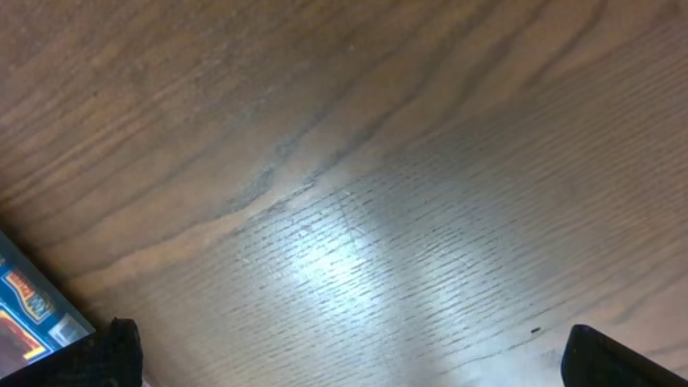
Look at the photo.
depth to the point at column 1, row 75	21.8 centimeters
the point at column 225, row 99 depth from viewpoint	22.1 centimeters
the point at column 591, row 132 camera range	22.6 centimeters
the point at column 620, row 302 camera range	27.2 centimeters
